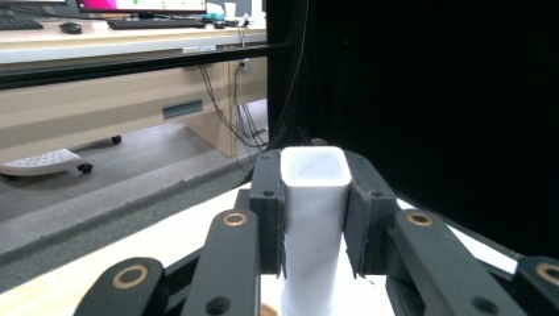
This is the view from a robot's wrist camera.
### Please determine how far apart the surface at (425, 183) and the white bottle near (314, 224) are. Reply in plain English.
The distance separating the surface at (425, 183) and the white bottle near (314, 224) is roughly 1.34 m.

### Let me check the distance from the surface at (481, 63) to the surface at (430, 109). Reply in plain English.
Straight-line distance, the surface at (481, 63) to the surface at (430, 109): 0.23 m.

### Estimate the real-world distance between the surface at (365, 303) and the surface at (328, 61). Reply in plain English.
The real-world distance between the surface at (365, 303) and the surface at (328, 61) is approximately 1.26 m.

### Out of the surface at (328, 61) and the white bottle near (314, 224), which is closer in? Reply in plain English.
Of the surface at (328, 61) and the white bottle near (314, 224), the lower depth value goes to the white bottle near (314, 224).

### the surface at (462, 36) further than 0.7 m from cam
yes

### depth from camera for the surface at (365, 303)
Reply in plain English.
In camera coordinates, the surface at (365, 303) has a depth of 0.34 m.

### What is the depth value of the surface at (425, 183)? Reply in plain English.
The camera's distance to the surface at (425, 183) comes out to 1.26 m.

